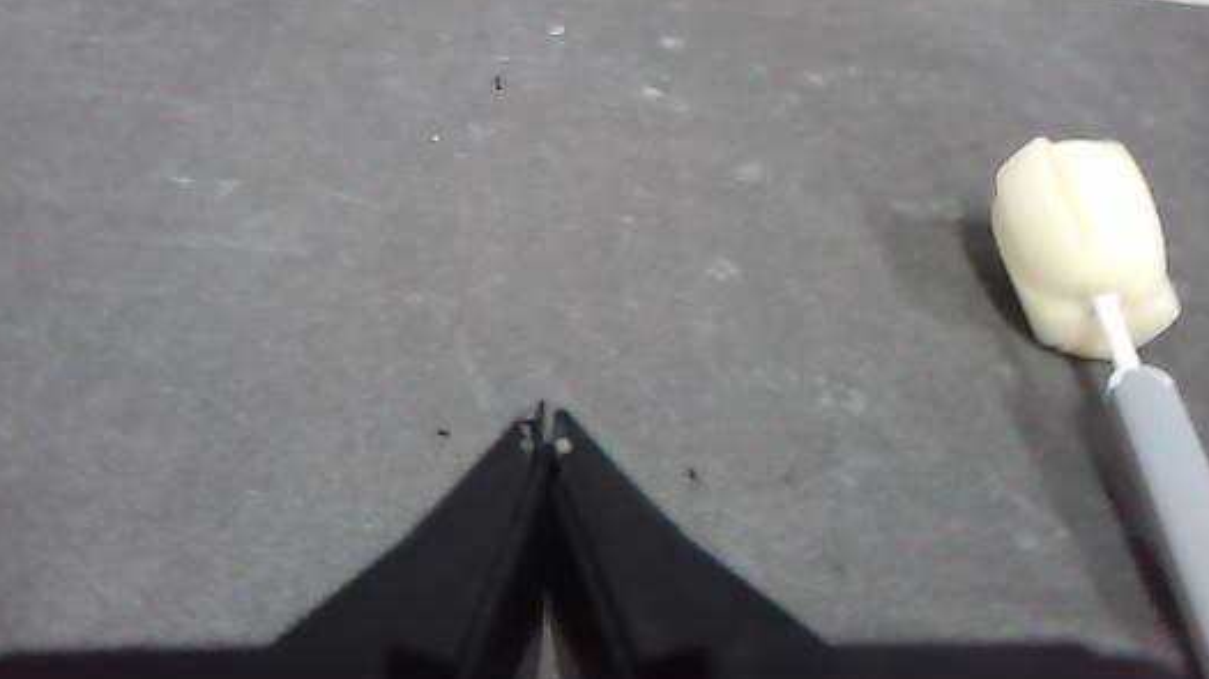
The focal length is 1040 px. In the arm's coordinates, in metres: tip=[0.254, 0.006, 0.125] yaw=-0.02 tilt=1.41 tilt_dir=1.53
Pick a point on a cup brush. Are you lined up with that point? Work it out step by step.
Cup brush: pixel (1127, 348)
Spot straight below the gripper: below the image
Error right in the image ≈ 0.204 m
Error up in the image ≈ 0.176 m
Image right, in the arm's axes = (cos(yaw), sin(yaw)) = (cos(-0.02), sin(-0.02)) = (1.000, -0.020)
Image up, in the arm's axes = (-sin(yaw), cos(yaw)) = (0.020, 1.000)
Move = error right · image right + error up · image up = 0.204 · (1.000, -0.020) + 0.176 · (0.020, 1.000) = (0.208, 0.172) m
Target = tip + move = (0.254, 0.006) + (0.208, 0.172) = (0.462, 0.178) m
Distance to move = √(0.208² + 0.172²) = 0.270 m
Lined up (within 0.02 m)? 0.270 ≥ 0.02, so no
